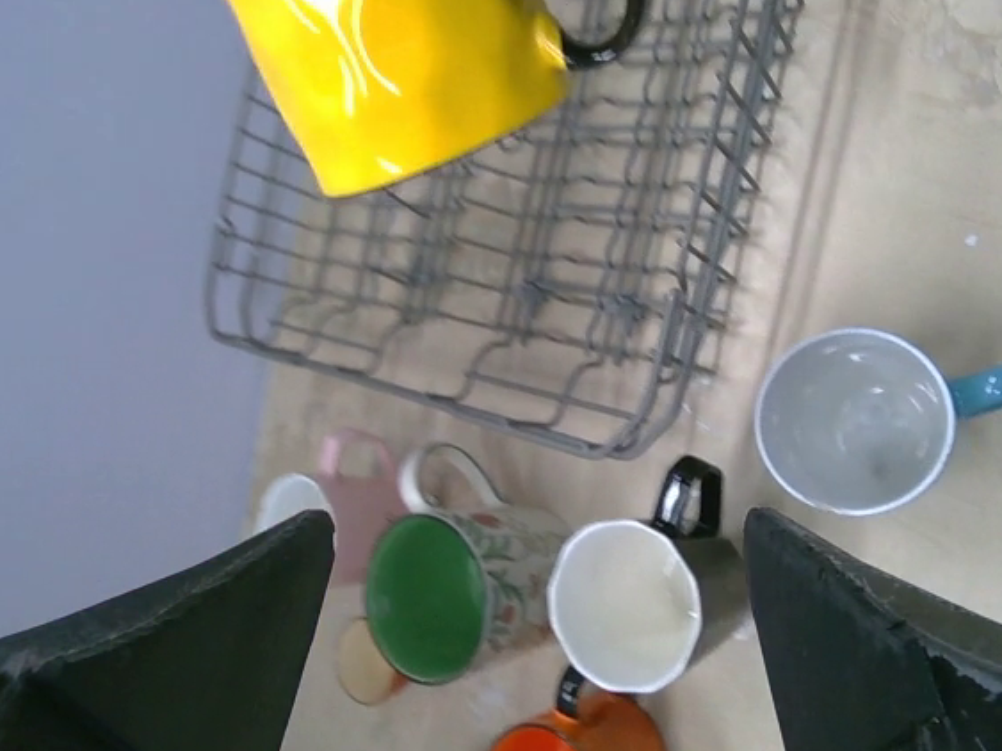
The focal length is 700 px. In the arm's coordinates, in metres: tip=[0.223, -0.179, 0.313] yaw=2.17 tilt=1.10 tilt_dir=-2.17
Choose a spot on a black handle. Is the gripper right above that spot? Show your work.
Black handle: pixel (691, 470)
Going straight down, the gripper lands at: (864, 516)
Gap right in the picture ≈ -0.059 m
Gap up in the picture ≈ 0.023 m
Picture right, in the arm's axes = (cos(yaw), sin(yaw)) = (cos(2.17), sin(2.17)) = (-0.564, 0.826)
Picture up, in the arm's axes = (-sin(yaw), cos(yaw)) = (-0.826, -0.564)
Move = gap right · picture right + gap up · picture up = -0.059 · (-0.564, 0.826) + 0.023 · (-0.826, -0.564) = (0.014, -0.062) m
Goal = tip + move = (0.223, -0.179) + (0.014, -0.062) = (0.237, -0.241) m
Length of the move = √(0.014² + (-0.062)²) = 0.064 m
Lined up (within 0.02 m)? 0.064 ≥ 0.02, so no
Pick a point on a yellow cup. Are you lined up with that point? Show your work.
Yellow cup: pixel (390, 73)
Going straight down, the gripper lands at: (864, 516)
Gap right in the picture ≈ -0.037 m
Gap up in the picture ≈ 0.112 m
Picture right, in the arm's axes = (cos(yaw), sin(yaw)) = (cos(2.17), sin(2.17)) = (-0.564, 0.826)
Picture up, in the arm's axes = (-sin(yaw), cos(yaw)) = (-0.826, -0.564)
Move = gap right · picture right + gap up · picture up = -0.037 · (-0.564, 0.826) + 0.112 · (-0.826, -0.564) = (-0.072, -0.094) m
Goal = tip + move = (0.223, -0.179) + (-0.072, -0.094) = (0.151, -0.273) m
Length of the move = √((-0.072)² + (-0.094)²) = 0.118 m
Lined up (within 0.02 m)? 0.118 ≥ 0.02, so no
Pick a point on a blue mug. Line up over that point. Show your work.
Blue mug: pixel (856, 411)
Going straight down, the gripper lands at: (864, 516)
Gap right in the picture ≈ 0.001 m
Gap up in the picture ≈ 0.059 m
Picture right, in the arm's axes = (cos(yaw), sin(yaw)) = (cos(2.17), sin(2.17)) = (-0.564, 0.826)
Picture up, in the arm's axes = (-sin(yaw), cos(yaw)) = (-0.826, -0.564)
Move = gap right · picture right + gap up · picture up = 0.001 · (-0.564, 0.826) + 0.059 · (-0.826, -0.564) = (-0.049, -0.032) m
Goal = tip + move = (0.223, -0.179) + (-0.049, -0.032) = (0.174, -0.211) m
Length of the move = √((-0.049)² + (-0.032)²) = 0.059 m
Lined up before moving (within 0.02 m)? 0.059 ≥ 0.02, so no
